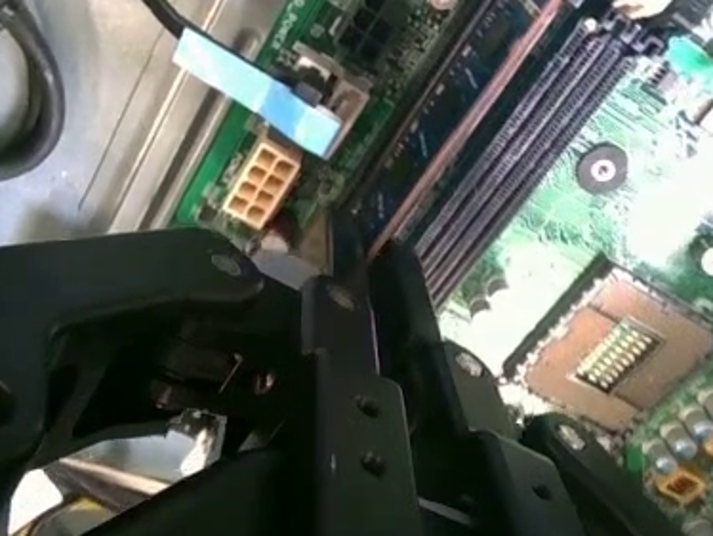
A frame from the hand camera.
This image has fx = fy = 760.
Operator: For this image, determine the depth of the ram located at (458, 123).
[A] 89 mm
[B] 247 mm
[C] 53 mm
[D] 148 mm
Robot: D
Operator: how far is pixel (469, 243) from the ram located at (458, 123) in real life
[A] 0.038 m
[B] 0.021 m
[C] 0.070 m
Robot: A
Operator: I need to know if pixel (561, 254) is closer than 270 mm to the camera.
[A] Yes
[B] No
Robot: A
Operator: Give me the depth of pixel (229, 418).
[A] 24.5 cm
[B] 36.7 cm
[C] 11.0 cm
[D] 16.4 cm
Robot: C
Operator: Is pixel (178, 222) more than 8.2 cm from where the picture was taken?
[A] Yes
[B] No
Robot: A
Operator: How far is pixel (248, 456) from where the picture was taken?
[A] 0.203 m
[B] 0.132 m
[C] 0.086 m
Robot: C
